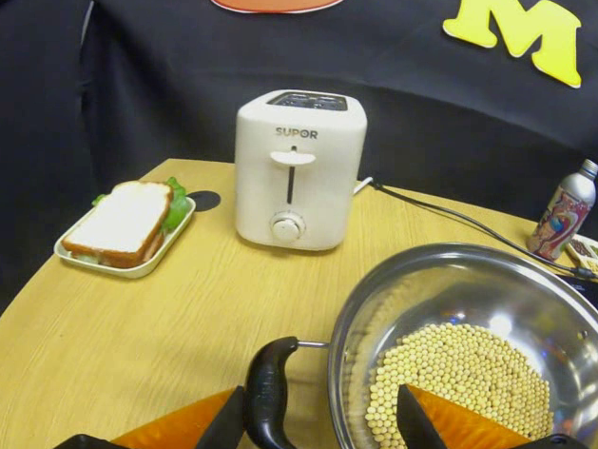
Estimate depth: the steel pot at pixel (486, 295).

I'd estimate 9.0 in.

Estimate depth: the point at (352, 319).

I'd estimate 6.5 in.

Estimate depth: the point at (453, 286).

I'd estimate 9.0 in.

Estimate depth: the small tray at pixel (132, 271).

I'd estimate 9.9 in.

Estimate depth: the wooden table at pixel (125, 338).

I'd estimate 8.1 in.

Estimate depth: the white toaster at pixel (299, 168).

I'd estimate 10.3 in.

